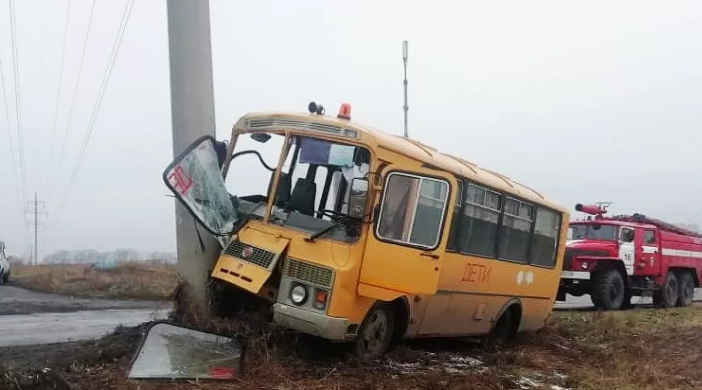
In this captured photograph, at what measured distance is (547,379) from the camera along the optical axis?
27.8ft

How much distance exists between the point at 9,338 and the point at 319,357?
5.71 m

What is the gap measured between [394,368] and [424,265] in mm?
1201

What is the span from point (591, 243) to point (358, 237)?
13.1m

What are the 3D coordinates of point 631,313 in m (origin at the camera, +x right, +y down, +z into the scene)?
(6.43, 2.72, 17.21)

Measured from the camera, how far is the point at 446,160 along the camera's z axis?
9.63m

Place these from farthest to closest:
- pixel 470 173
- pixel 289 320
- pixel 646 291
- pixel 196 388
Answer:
1. pixel 646 291
2. pixel 470 173
3. pixel 289 320
4. pixel 196 388

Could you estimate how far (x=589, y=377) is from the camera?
8.60 m

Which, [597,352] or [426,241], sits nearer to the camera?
[426,241]

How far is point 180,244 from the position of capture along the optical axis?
981 cm

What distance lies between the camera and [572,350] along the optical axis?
11.2 metres

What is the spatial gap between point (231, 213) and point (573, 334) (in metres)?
7.53

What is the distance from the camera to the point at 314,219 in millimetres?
8284

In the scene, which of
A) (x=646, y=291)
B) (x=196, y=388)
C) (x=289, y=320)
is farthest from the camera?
(x=646, y=291)

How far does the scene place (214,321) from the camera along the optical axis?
8279 millimetres

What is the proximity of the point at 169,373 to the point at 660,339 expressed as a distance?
8862 mm

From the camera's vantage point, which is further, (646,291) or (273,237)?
(646,291)

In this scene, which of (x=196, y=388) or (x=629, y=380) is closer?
(x=196, y=388)

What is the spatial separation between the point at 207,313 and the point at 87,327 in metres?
5.57

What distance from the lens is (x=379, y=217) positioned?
7.81 metres

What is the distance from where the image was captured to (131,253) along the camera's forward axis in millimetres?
64894

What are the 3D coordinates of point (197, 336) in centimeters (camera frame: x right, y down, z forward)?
(-162, 150, 788)

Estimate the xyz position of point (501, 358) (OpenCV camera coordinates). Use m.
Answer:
(1.96, 2.14, 9.76)
